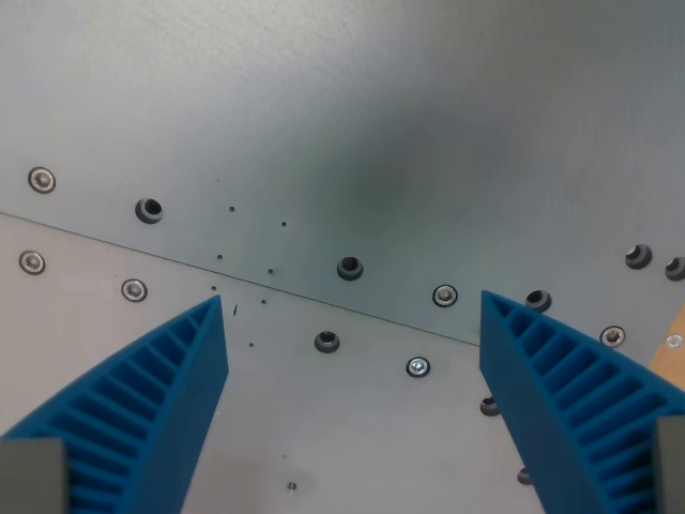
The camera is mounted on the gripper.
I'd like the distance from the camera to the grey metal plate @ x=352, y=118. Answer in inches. About 16.2 inches
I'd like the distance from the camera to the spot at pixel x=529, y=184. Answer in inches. About 16.8 inches
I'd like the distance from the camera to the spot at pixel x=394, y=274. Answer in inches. About 17.7 inches
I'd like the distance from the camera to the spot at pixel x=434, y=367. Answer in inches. About 18.7 inches
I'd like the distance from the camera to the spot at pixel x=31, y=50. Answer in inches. About 15.7 inches
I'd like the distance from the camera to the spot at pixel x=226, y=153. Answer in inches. About 16.6 inches
